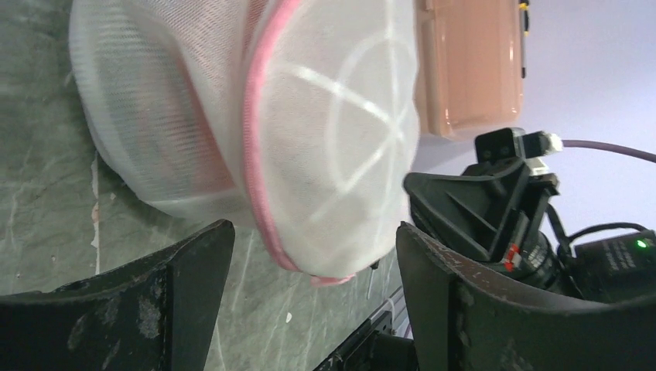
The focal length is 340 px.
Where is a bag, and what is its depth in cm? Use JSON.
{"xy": [247, 94], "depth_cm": 12.2}
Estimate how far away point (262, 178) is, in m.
0.131
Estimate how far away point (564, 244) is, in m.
0.271
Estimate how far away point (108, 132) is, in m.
0.151
